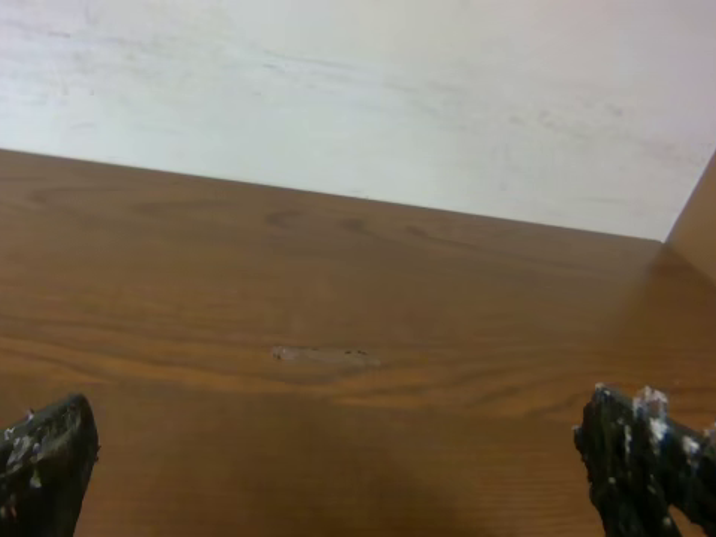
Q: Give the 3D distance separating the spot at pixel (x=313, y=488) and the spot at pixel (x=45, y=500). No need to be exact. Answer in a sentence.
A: Measured point to point, the spot at pixel (x=313, y=488) and the spot at pixel (x=45, y=500) are 0.21 metres apart.
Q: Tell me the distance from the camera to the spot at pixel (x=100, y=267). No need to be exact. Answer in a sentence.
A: In camera coordinates, the spot at pixel (x=100, y=267) has a depth of 0.39 metres.
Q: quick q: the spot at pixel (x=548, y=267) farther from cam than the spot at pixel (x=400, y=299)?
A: Yes.
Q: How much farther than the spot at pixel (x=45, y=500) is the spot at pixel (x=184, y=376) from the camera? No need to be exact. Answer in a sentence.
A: The difference in camera distance, the spot at pixel (x=184, y=376) minus the spot at pixel (x=45, y=500), is 0.24 metres.
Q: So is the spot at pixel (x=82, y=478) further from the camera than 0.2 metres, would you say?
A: No.
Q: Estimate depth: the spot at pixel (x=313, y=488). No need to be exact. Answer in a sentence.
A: Looking through the camera, the spot at pixel (x=313, y=488) is about 0.27 metres away.
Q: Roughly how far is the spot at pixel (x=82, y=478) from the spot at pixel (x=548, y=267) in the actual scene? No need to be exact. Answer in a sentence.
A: From the spot at pixel (x=82, y=478) to the spot at pixel (x=548, y=267) it is 0.54 metres.
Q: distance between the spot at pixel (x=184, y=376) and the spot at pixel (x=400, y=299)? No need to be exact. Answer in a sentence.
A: The Euclidean distance from the spot at pixel (x=184, y=376) to the spot at pixel (x=400, y=299) measures 0.21 metres.
